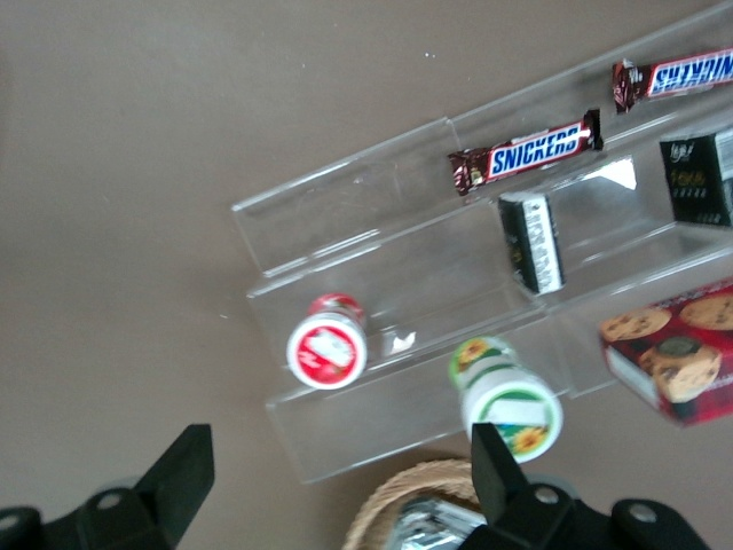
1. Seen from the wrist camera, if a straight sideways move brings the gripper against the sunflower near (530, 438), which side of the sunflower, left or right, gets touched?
left
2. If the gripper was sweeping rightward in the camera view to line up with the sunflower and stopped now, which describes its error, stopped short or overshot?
stopped short
